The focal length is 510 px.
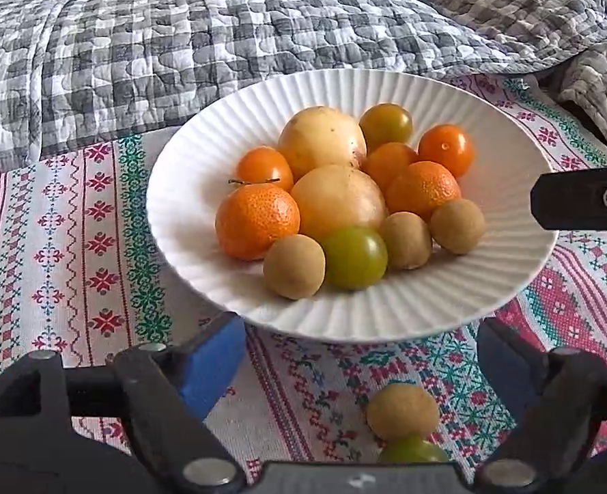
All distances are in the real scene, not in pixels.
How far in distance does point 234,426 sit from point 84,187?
7.47 inches

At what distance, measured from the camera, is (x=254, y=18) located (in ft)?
1.178

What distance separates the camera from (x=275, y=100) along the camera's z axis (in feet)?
1.043

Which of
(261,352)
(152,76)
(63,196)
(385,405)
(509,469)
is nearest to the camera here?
(509,469)

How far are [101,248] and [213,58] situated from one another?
0.159 metres

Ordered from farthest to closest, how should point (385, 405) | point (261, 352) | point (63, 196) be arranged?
1. point (63, 196)
2. point (261, 352)
3. point (385, 405)

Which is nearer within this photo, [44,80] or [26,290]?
[26,290]

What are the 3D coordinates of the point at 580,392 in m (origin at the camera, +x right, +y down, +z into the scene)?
(0.048, 0.027, 0.079)

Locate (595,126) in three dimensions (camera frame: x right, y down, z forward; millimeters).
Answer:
(231, -94, 349)

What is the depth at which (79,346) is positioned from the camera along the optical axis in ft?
0.750

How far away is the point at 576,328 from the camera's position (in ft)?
0.740

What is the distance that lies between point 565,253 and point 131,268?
23.1 cm

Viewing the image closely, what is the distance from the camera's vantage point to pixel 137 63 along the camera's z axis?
335 millimetres

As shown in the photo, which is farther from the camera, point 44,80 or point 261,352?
point 44,80

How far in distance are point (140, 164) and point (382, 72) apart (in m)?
0.172

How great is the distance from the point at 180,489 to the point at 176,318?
0.595 ft

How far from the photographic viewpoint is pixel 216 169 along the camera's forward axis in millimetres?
283

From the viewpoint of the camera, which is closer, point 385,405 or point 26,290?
point 385,405

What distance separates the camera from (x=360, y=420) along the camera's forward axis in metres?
0.205

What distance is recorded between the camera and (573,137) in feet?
1.097

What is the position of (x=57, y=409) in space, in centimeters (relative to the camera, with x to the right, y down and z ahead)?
(-4.3, 2.9, 7.8)

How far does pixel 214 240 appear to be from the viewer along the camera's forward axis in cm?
24.2

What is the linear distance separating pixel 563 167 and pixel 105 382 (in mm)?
319
